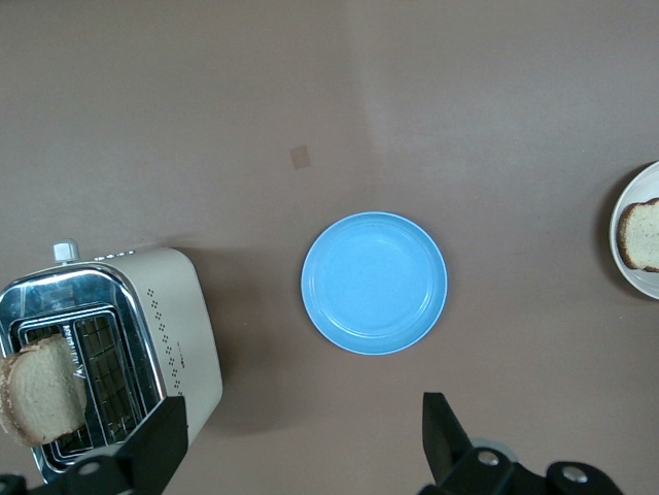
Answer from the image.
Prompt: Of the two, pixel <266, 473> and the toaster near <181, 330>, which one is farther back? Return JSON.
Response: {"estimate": "pixel <266, 473>"}

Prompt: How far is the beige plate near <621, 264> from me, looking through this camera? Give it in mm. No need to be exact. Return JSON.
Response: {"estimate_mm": 538}

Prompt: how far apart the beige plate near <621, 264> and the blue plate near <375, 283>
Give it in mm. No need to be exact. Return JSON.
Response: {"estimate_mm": 335}

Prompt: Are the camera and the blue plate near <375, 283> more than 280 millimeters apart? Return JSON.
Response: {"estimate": true}

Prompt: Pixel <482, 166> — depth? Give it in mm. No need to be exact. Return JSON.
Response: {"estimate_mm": 545}

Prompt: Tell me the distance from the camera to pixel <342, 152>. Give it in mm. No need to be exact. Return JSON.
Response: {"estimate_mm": 549}

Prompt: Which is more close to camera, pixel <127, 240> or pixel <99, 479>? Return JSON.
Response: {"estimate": "pixel <99, 479>"}

